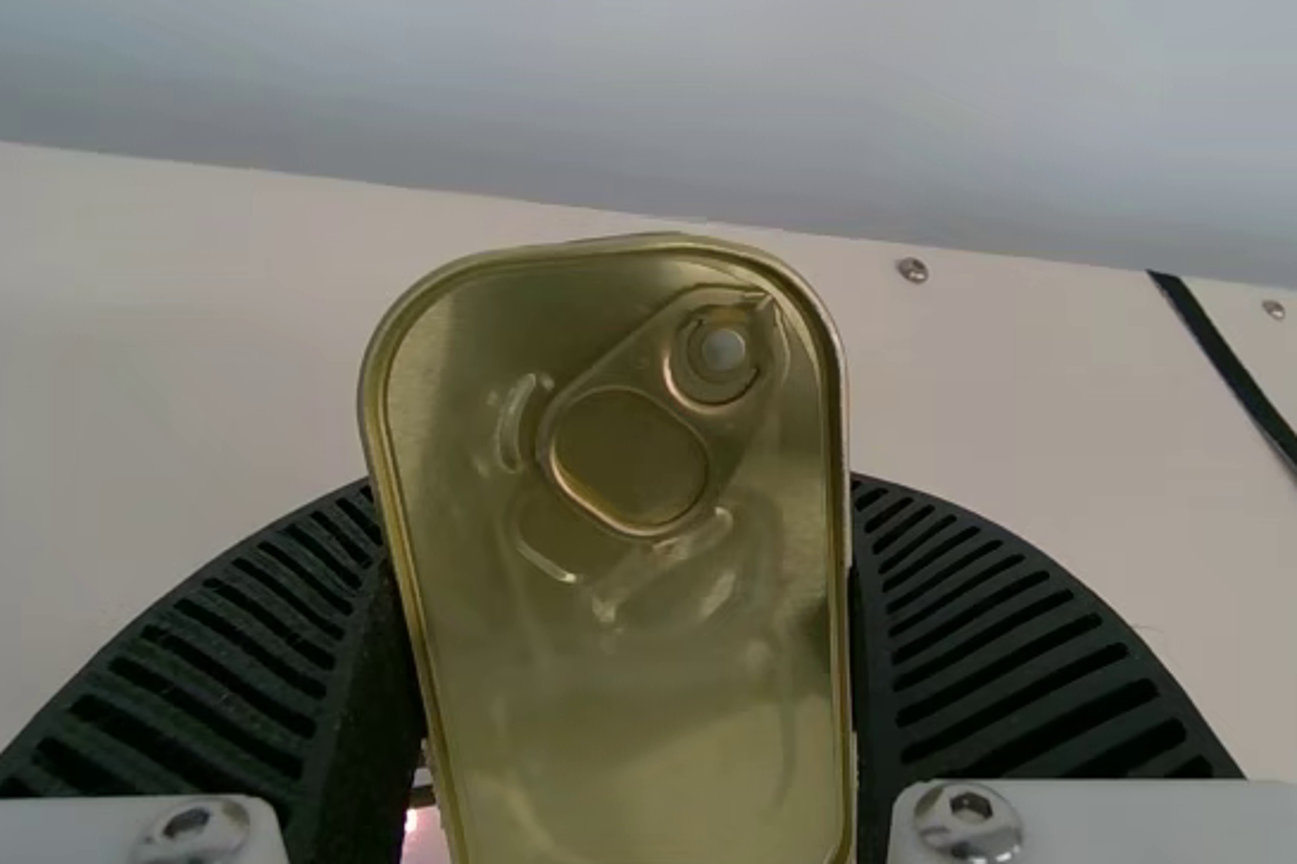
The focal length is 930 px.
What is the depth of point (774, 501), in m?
0.108
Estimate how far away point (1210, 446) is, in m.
0.411
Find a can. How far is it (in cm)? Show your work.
Pixel: (603, 422)
Edge pixels: (409, 620), (846, 574)
Size in pixels = sqrt((846 - 409)**2 + (620 - 574)**2) = 439 px
Actual size ~ 5.1 cm
Distance = focal length * actual size / size in pixels = 930 * 5.1 / 439 = 10.8 cm
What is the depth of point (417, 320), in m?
0.100
